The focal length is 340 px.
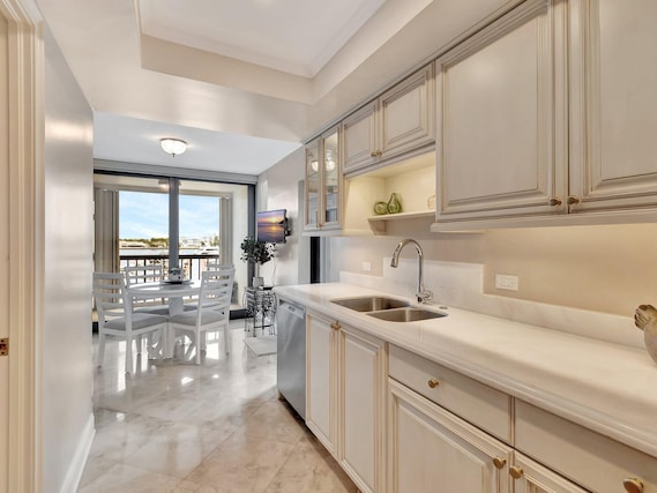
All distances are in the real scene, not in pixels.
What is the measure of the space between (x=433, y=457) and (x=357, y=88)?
6.34 feet

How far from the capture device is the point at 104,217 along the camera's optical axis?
16.8 feet

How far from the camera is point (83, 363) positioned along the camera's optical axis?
2.12 meters

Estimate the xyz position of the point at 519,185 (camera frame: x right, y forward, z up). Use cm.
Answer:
(73, 125, 23)

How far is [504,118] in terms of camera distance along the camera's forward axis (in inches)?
51.5

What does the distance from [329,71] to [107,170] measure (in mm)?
4210

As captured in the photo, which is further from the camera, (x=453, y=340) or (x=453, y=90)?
(x=453, y=90)

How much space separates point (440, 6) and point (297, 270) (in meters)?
3.57

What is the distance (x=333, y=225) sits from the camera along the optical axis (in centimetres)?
254

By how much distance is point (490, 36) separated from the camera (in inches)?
53.5

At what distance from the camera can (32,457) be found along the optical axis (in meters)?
1.30

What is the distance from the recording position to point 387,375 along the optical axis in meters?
1.46

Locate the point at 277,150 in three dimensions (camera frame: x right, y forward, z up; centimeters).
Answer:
(-65, 439, 125)

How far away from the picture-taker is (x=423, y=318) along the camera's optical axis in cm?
193

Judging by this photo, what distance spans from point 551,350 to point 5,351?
1.96m

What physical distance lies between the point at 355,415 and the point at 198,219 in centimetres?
478

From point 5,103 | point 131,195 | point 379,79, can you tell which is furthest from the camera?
point 131,195

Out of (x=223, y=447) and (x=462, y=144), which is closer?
(x=462, y=144)

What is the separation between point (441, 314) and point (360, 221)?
95cm

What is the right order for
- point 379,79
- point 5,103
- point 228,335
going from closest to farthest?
point 5,103 < point 379,79 < point 228,335

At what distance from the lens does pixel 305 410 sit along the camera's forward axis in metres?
2.24

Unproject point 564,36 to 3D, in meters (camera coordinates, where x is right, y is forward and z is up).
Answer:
(0.80, 1.10, 0.71)

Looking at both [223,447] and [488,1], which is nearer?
[488,1]
